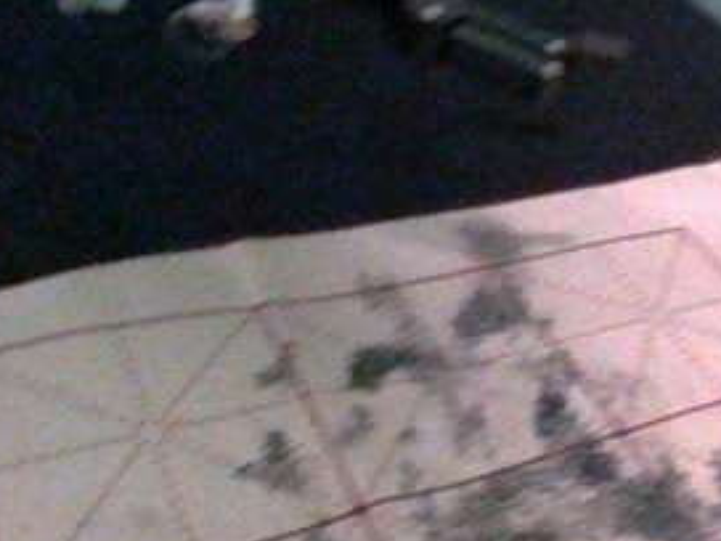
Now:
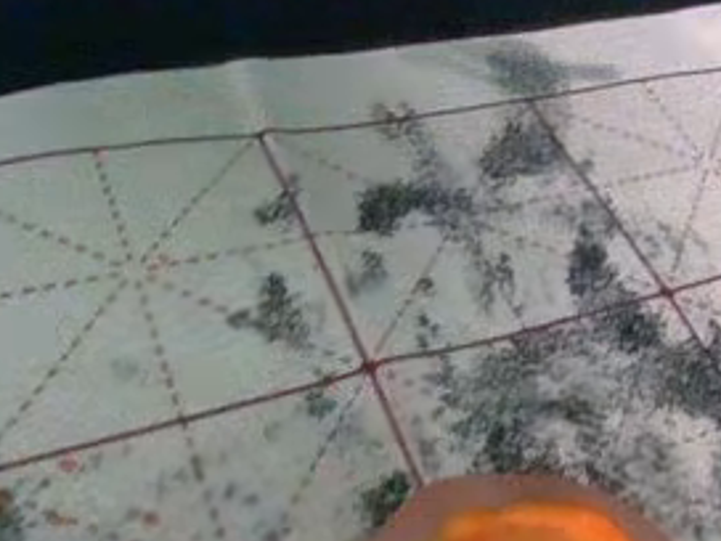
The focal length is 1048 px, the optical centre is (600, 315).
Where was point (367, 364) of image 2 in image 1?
[358, 507]
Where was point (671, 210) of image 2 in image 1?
[625, 359]
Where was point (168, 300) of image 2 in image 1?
[181, 457]
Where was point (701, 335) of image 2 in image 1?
[653, 469]
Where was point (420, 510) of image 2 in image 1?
out of view
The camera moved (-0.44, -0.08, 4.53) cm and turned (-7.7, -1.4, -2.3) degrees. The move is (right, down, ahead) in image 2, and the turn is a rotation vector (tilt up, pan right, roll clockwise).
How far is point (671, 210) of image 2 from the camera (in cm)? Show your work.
In image 1: (625, 359)
Lens distortion: small
With the camera's turn undone = (625, 359) rotated by (7.7, 1.4, 2.3) degrees = (652, 219)
Disparity in x = 652 − 671 = -19 px
Pixels from centre = 652 − 600 = 52 px
Depth = (focal length × move right − pixels from centre × move ahead) / disparity = (1048 × (-0.44) − 52 × 4.53) / (-19) = (-461.12 − 235.56) / (-19) = -696.68 / (-19) = 36.7 cm
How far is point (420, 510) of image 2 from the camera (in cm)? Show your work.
In image 1: out of view, so can't triangulate
Estimated depth ≈ 24.6 cm
